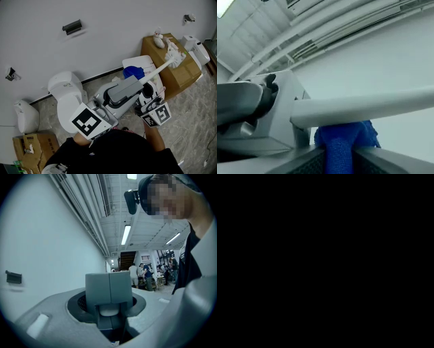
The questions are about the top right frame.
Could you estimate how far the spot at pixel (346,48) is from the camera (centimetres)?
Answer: 153.5 centimetres.
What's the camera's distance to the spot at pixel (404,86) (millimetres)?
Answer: 853 millimetres.
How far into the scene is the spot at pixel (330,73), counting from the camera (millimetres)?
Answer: 1435 millimetres.
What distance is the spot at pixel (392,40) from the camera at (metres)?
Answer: 1.188 metres.
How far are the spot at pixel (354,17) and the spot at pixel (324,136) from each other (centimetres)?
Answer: 150.8 centimetres.
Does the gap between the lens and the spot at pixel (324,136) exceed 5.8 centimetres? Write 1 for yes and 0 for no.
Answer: 1
